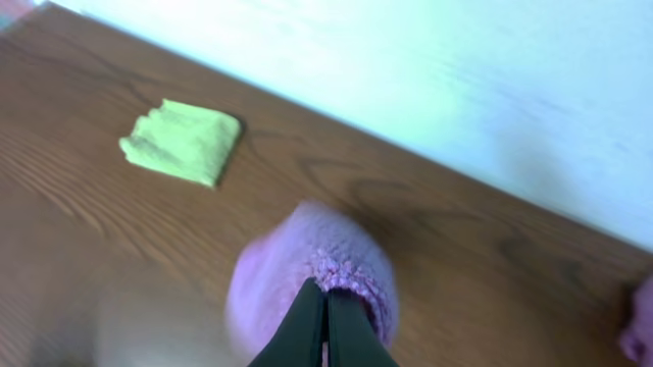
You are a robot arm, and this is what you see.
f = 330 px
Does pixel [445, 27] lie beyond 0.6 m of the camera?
No.
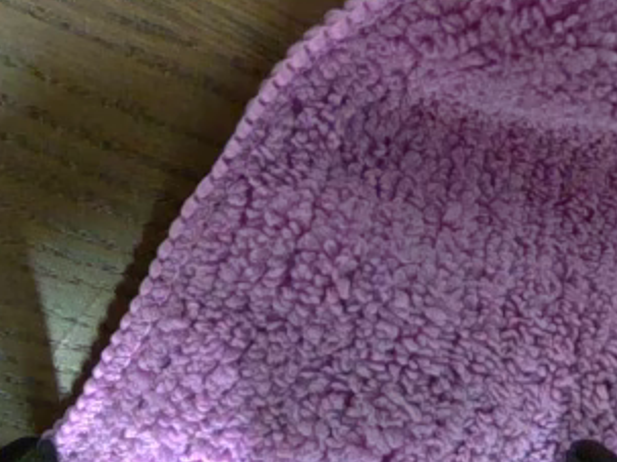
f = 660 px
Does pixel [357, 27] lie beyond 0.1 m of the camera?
No.
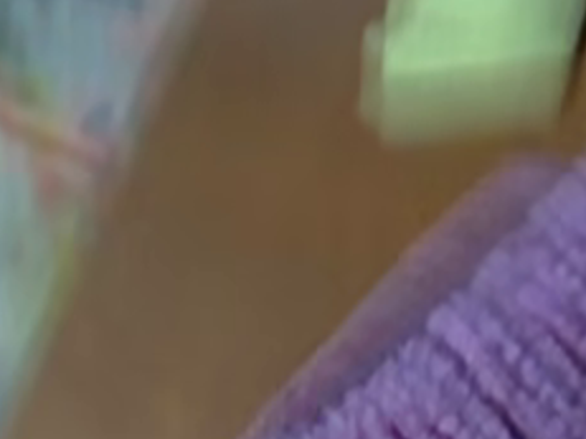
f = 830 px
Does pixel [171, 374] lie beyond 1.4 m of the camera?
No.
